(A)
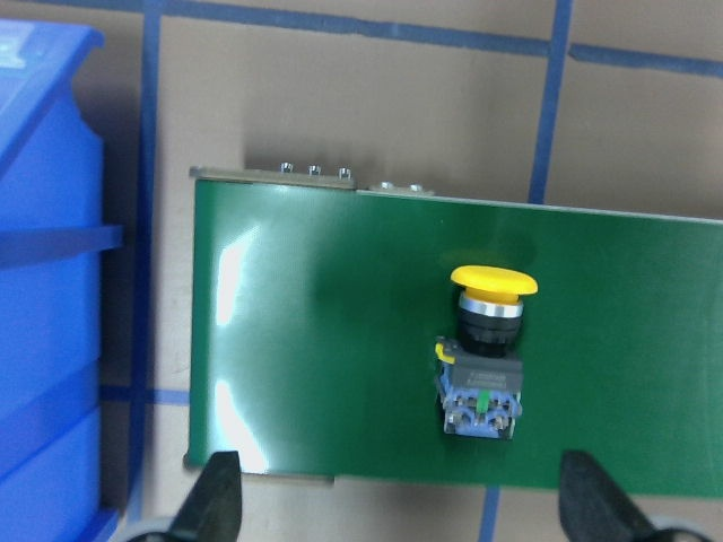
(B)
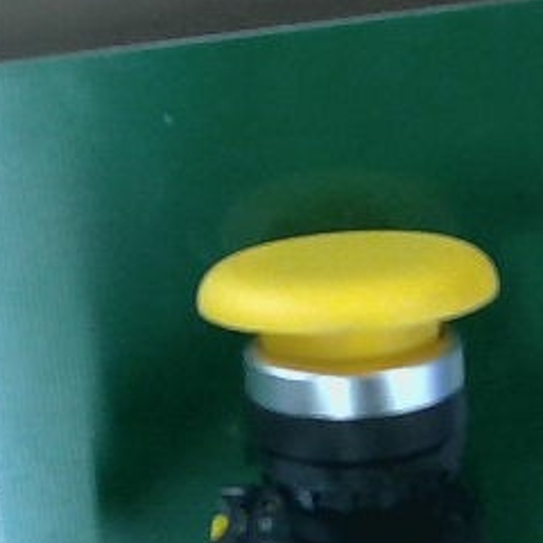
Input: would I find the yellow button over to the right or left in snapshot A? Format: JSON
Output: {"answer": "right"}
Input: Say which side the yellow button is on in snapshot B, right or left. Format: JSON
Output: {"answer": "right"}
